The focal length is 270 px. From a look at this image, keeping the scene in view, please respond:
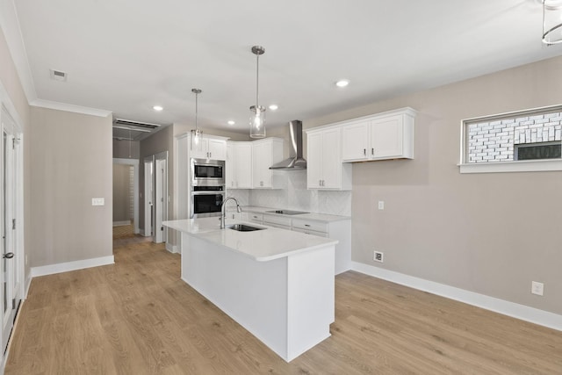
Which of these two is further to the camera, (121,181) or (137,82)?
(121,181)

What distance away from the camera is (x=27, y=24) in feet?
6.84

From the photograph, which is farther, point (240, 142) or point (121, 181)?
point (121, 181)

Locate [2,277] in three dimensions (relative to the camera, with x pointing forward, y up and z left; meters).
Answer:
(2.07, -0.68, 2.13)

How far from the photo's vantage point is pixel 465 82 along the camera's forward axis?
3.16 metres

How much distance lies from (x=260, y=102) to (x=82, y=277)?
3674 millimetres

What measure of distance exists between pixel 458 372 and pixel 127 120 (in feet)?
19.3

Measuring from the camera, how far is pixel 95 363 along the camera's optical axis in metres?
2.11

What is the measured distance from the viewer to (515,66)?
2809 mm

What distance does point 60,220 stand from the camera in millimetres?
4207

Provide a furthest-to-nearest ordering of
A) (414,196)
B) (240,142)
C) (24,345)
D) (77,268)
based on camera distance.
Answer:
(240,142) > (77,268) > (414,196) > (24,345)

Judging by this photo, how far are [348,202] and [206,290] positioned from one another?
98.1 inches

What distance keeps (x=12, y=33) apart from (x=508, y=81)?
4599mm

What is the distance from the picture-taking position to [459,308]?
9.90 ft

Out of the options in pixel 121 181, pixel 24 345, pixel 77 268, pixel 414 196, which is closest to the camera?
pixel 24 345

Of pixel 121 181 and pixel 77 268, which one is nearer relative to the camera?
pixel 77 268

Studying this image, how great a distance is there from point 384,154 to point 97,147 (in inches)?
178

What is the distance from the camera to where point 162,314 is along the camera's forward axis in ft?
9.44

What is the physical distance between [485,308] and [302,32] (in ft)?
11.3

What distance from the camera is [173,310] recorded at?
298cm

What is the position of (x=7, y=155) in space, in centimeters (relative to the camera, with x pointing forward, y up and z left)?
(251, 29, 253)

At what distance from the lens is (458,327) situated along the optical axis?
2627 millimetres

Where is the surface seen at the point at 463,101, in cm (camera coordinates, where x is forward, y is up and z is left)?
(318, 101, -213)
